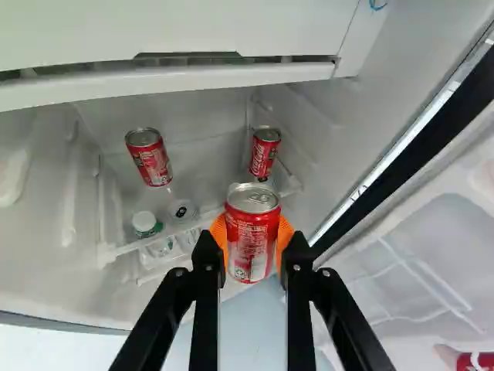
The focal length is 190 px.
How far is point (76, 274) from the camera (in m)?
0.219
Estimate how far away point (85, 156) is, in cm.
33.4
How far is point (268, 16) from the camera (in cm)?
14.9
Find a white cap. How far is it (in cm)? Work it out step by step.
Position in the image: (143, 219)
Opposite edges: (144, 211), (144, 231)
Size in the image = 231 - 211 = 20 px
Actual size: about 4.0 cm
Distance = focal length * actual size / size in the image = 190 * 4.0 / 20 = 38.0 cm
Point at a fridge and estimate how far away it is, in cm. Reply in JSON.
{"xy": [356, 77], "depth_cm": 24.5}
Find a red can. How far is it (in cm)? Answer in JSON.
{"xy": [266, 139], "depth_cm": 35.8}
